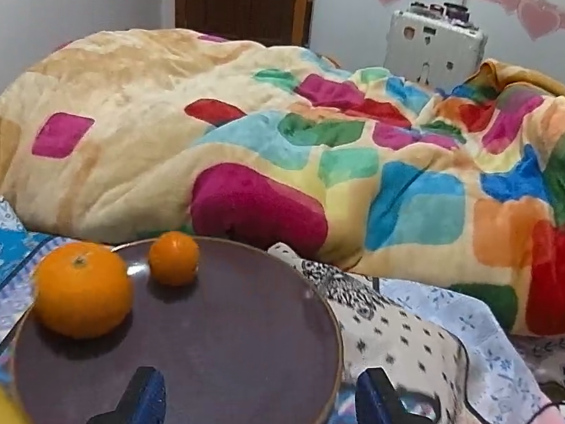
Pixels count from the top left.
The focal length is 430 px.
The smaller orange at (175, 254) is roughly three centimetres across.
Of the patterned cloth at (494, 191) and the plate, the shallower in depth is the plate.
